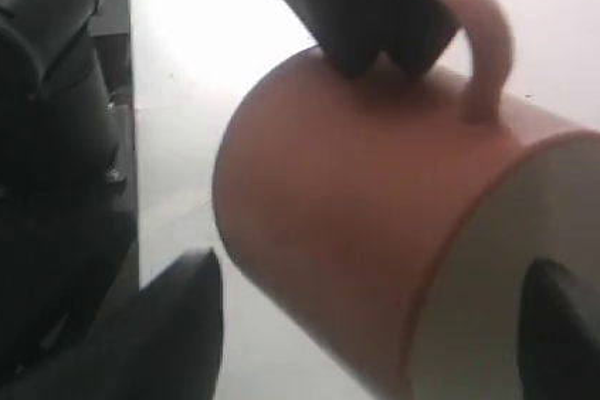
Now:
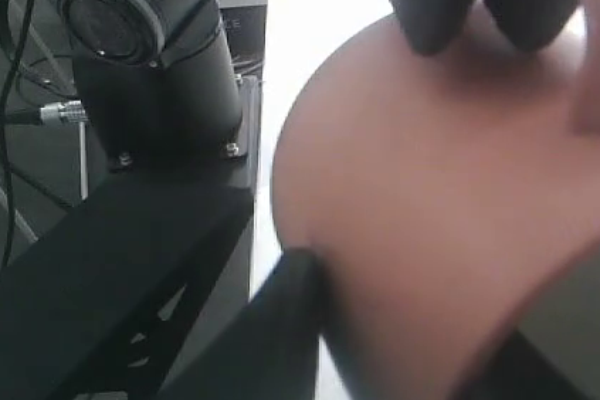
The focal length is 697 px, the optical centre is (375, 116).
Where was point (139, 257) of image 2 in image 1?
[24, 285]
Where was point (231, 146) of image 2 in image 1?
[111, 173]
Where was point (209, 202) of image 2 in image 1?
[92, 227]
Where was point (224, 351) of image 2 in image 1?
on the gripper
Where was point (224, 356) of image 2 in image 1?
on the gripper
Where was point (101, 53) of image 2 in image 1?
out of view
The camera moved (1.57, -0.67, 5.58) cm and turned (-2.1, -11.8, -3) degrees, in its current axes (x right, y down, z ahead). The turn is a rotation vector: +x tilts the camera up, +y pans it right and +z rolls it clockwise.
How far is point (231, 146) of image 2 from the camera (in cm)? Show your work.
Match in image 1: (111, 173)
Lens distortion: small
Without the rotation = (111, 173) rotated by (2.1, 11.8, 3) degrees = (264, 135)
Parallax in x = 264 - 231 = 33 px
Pixels from centre = 264 - 375 = -111 px
Depth = (focal length * move right - pixels from centre * move ahead) / parallax = (697 * 1.57 - (-111) * 5.58) / 33 = (1094.29 - (-619.38)) / 33 = 1713.67 / 33 = 51.9 cm
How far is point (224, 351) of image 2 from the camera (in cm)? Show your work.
Match in image 1: it moves with the camera, so can't triangulate
Depth ≈ 8.3 cm
